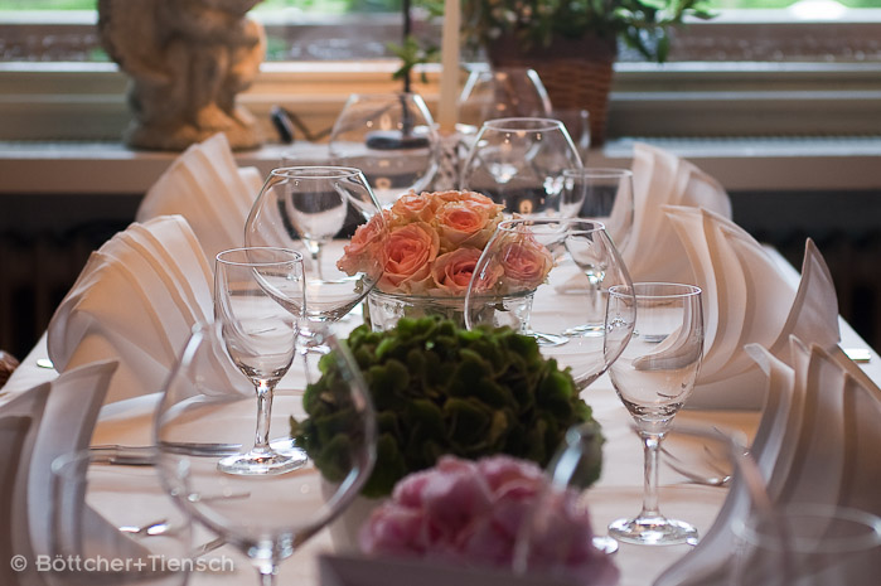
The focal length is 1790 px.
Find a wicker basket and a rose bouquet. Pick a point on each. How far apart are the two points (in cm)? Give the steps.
Wicker basket: at (567, 73), depth ≈ 275.7 cm
Rose bouquet: at (439, 245), depth ≈ 140.0 cm
Gap in the image plane ≈ 36.0 cm
Depth gap = 275.7 - 140.0 = 135.7 cm
Distance = √(gap in the image plane² + depth gap²) = √(36.0² + 135.7²) = 140.4 cm
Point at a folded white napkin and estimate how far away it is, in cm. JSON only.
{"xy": [64, 439], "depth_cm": 113.3}
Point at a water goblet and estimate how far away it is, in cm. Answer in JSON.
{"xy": [654, 386], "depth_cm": 120.7}
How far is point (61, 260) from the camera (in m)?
3.09
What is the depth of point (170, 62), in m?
2.82
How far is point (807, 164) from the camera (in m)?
2.92
